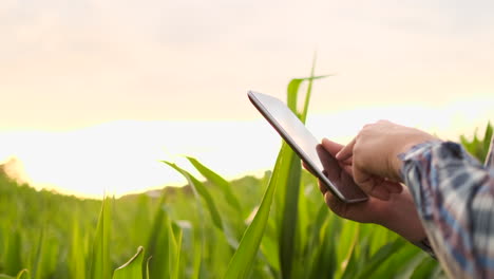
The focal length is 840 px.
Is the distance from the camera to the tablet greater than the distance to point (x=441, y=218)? yes
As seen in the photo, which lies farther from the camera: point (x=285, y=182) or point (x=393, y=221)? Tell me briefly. Comparing how far point (x=285, y=182) and point (x=393, y=221) are from the camera, the farther is point (x=285, y=182).
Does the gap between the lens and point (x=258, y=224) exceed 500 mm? yes
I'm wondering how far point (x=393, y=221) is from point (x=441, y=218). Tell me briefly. Measured point to point, point (x=441, y=218) and point (x=393, y=221) are 307 mm apart.
